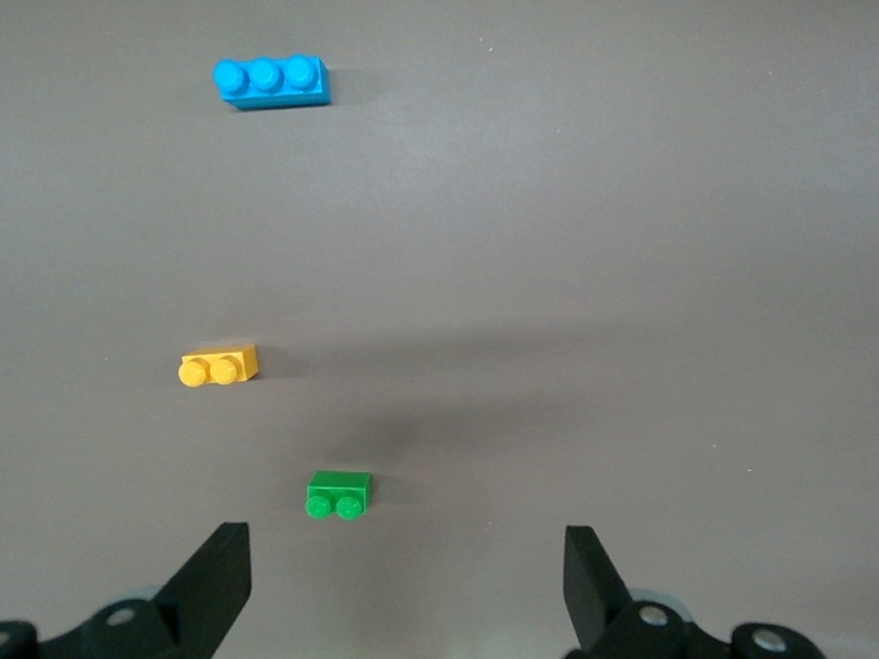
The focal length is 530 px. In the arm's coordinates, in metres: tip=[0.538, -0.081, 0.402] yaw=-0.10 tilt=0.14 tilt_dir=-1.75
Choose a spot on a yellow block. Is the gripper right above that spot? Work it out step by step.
Yellow block: pixel (212, 364)
Where the gripper would land: (438, 306)
Offset right in the picture ≈ -0.224 m
Offset up in the picture ≈ -0.046 m
Picture right, in the arm's axes = (cos(yaw), sin(yaw)) = (cos(-0.10), sin(-0.10)) = (0.995, -0.100)
Picture up, in the arm's axes = (-sin(yaw), cos(yaw)) = (0.100, 0.995)
Move = offset right · picture right + offset up · picture up = -0.224 · (0.995, -0.100) + (-0.046) · (0.100, 0.995) = (-0.227, -0.023) m
Target = tip + move = (0.538, -0.081) + (-0.227, -0.023) = (0.311, -0.104) m
Distance to move = √((-0.227)² + (-0.023)²) = 0.228 m
Lined up (within 0.02 m)? 0.228 ≥ 0.02, so no
